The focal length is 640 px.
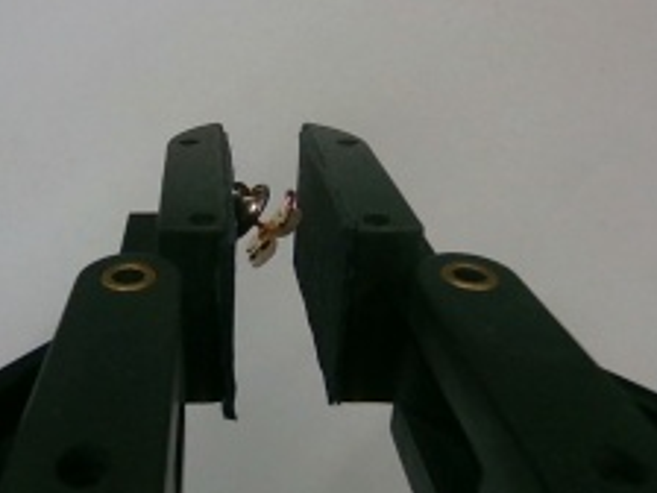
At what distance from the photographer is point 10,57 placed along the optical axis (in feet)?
0.736

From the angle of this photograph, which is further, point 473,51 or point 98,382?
point 473,51

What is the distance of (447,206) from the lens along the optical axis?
8.41 inches

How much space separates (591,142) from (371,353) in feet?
0.559

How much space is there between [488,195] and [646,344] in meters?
0.061

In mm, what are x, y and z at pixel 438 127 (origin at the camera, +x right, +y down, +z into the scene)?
(37, -41, 227)

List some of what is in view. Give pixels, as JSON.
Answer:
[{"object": "small gold clasp", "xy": [262, 221]}]

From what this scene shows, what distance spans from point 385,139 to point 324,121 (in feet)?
0.072

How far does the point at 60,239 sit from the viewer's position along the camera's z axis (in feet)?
0.640

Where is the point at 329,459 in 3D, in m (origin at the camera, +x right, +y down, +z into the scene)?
(0.000, 0.057, 0.177)

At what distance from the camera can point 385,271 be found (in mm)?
84

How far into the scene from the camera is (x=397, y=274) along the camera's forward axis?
8.4 cm

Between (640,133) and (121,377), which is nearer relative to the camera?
(121,377)

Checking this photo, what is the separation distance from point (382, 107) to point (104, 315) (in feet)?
0.580

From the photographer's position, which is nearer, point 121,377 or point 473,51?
point 121,377

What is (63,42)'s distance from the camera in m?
0.229

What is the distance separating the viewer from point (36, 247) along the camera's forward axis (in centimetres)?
19.3

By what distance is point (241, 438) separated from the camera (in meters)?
0.176
